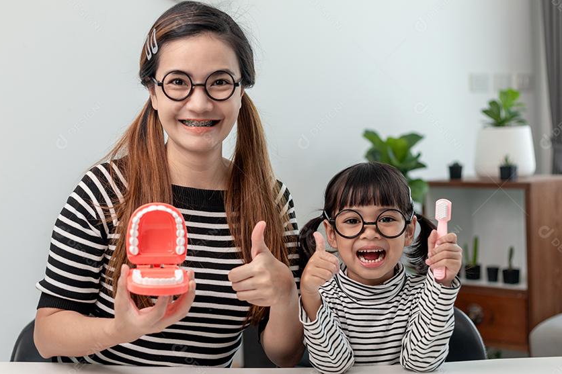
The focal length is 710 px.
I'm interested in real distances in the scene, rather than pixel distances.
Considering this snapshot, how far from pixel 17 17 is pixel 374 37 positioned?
72.8 inches

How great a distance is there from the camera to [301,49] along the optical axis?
3.30 meters

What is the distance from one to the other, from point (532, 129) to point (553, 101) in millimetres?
366

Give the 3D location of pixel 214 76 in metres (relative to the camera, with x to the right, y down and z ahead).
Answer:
(-0.13, -0.22, 1.43)

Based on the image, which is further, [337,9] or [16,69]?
[337,9]

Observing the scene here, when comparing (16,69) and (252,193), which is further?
(16,69)

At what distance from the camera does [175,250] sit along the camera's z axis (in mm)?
1197

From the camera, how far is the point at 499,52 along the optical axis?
14.1 ft

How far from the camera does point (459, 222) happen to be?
12.9 feet

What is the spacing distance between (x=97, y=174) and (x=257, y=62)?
5.74ft

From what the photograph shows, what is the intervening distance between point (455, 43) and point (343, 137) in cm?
102

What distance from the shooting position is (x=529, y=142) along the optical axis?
371 centimetres

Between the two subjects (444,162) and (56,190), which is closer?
(56,190)

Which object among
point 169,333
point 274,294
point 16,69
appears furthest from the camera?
point 16,69

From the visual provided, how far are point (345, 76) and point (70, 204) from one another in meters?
2.25

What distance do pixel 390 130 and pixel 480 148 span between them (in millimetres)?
471

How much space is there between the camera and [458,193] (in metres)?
3.92

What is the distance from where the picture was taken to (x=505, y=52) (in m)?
4.34

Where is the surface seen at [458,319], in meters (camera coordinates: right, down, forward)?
(0.39, 0.29, 1.59)

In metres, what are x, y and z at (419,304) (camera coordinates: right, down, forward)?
(0.27, 0.23, 1.41)

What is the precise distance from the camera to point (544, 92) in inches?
178

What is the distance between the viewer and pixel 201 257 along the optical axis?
1517mm

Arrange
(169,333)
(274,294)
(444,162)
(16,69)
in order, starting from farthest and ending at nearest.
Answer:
(444,162) → (16,69) → (169,333) → (274,294)
